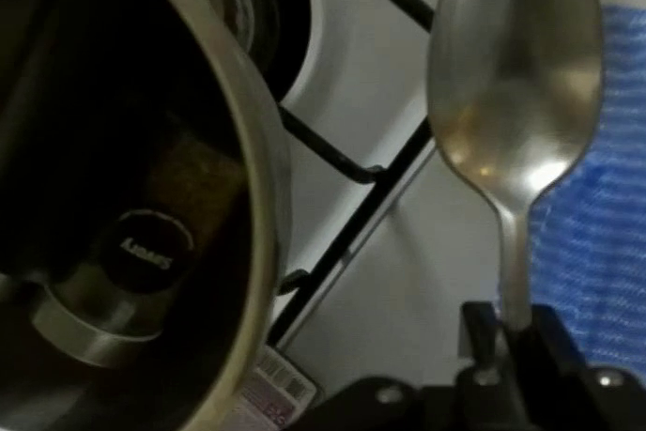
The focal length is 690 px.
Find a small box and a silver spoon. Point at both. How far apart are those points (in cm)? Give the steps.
Small box: pixel (267, 391), depth ≈ 27.0 cm
Silver spoon: pixel (516, 103), depth ≈ 16.3 cm
Gap across the image ≈ 11.5 cm
Depth gap = 27.0 - 16.3 = 10.7 cm
Straight-line distance = sqrt(gap across the image^2 + depth gap^2) = sqrt(11.5^2 + 10.7^2) = 15.7 cm
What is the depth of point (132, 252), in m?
0.221
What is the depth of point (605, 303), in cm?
25.0
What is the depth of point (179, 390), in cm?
21.8
